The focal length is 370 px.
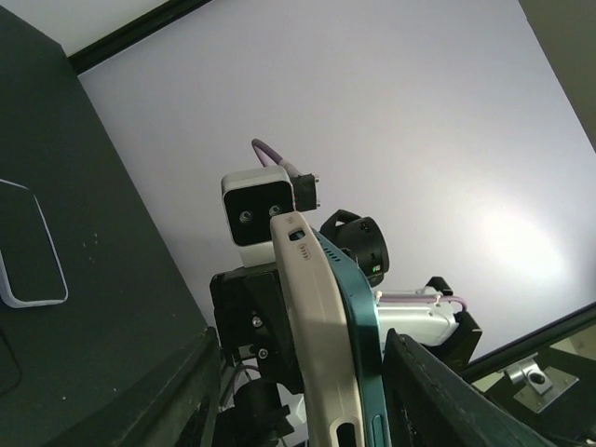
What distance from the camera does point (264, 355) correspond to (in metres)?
0.223

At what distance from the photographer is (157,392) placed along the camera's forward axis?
62 millimetres

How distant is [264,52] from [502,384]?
0.902m

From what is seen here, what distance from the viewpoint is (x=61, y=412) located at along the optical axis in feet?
1.167

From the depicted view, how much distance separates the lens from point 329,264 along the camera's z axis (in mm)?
100

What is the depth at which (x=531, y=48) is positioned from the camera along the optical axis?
0.793 metres

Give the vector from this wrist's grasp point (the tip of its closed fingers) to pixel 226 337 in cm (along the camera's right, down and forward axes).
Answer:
(-4.8, 4.0, 14.5)

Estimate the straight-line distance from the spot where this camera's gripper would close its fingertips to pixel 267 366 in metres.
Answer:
0.133

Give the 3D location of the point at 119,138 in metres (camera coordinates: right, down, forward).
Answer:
(-0.407, -0.200, 0.825)

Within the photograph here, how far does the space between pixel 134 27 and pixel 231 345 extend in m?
0.814

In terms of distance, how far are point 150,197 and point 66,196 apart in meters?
0.304

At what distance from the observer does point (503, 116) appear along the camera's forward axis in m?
0.790

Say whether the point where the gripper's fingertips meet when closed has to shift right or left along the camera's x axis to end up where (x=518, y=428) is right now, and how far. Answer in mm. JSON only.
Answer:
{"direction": "right", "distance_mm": 31}

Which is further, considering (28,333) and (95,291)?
(95,291)

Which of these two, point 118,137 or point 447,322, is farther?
point 118,137

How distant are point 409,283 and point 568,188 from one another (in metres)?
0.401

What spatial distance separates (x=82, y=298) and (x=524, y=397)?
34.45 inches

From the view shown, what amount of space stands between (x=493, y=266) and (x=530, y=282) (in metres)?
0.090

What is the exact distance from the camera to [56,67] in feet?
2.253

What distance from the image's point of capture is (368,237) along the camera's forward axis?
1.071ft

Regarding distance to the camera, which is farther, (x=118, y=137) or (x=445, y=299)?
(x=118, y=137)

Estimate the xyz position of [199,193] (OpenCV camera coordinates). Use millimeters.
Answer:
(-224, -75, 828)

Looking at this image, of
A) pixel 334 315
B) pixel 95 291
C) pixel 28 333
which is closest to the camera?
pixel 334 315

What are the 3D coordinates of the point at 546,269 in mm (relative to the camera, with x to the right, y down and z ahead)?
(543, 94, 797)

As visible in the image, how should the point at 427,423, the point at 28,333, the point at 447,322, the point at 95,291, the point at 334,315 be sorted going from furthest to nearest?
the point at 95,291 > the point at 447,322 > the point at 28,333 > the point at 334,315 > the point at 427,423

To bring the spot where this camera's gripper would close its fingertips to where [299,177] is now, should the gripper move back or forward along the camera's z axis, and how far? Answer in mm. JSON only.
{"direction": "forward", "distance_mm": 129}

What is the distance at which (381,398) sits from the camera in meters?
0.094
